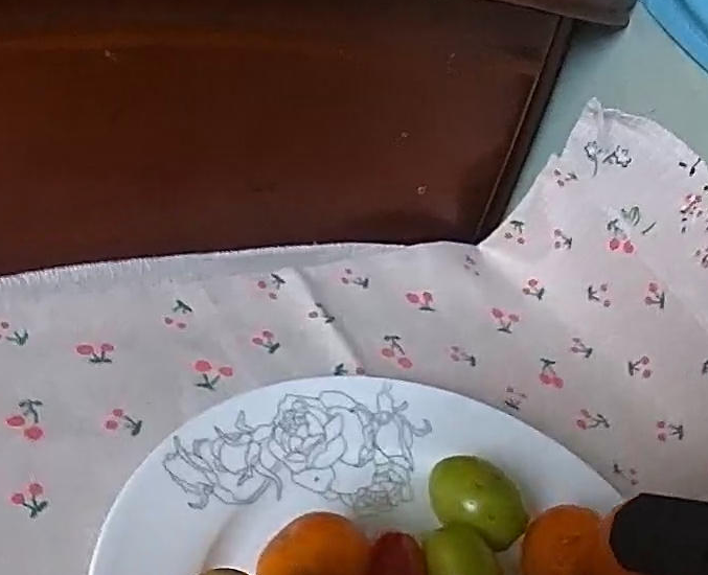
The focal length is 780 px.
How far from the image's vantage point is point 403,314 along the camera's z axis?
1.152 feet

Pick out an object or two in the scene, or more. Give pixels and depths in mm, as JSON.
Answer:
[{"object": "brown wooden cabinet", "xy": [19, 128], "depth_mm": 252}, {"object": "white plate", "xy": [146, 504], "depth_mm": 215}]

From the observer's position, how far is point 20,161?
261 mm

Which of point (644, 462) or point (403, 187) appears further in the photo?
point (403, 187)

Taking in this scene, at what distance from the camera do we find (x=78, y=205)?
0.287 m

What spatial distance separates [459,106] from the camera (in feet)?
1.172

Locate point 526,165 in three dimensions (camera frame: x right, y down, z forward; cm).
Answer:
(9.3, -6.7, 41.1)

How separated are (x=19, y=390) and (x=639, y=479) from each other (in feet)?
0.830

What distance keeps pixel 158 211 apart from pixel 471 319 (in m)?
0.151

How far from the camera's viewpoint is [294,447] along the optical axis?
256 mm

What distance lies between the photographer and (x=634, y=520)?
177 millimetres

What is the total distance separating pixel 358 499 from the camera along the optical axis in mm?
253

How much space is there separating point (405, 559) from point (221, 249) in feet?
0.565

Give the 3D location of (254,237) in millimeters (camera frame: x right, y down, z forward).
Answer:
(-44, -22, 348)

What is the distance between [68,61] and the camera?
0.246m

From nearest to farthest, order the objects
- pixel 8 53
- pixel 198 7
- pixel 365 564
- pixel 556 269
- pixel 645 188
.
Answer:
pixel 365 564
pixel 8 53
pixel 198 7
pixel 645 188
pixel 556 269

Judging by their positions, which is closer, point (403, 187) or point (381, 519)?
point (381, 519)

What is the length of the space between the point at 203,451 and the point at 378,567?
6.7cm
